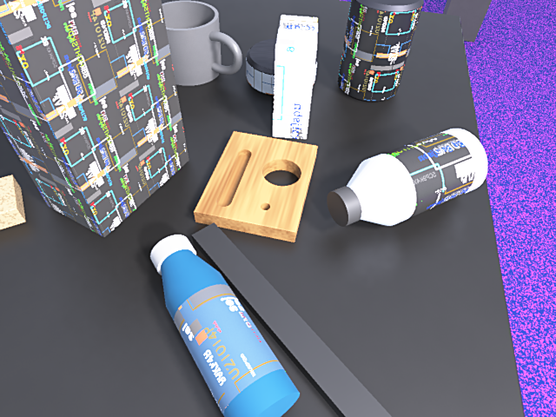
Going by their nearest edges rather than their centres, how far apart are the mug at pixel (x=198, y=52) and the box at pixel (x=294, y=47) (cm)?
around 5.1 cm
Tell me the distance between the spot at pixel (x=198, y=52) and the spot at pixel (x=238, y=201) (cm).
around 21.4 cm
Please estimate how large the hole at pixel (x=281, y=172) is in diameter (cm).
around 3.6 cm
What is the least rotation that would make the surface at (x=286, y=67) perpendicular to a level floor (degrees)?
around 0°
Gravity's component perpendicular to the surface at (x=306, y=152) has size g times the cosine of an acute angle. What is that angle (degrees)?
around 0°
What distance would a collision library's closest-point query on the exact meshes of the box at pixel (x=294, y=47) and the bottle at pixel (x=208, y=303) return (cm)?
around 16.7 cm
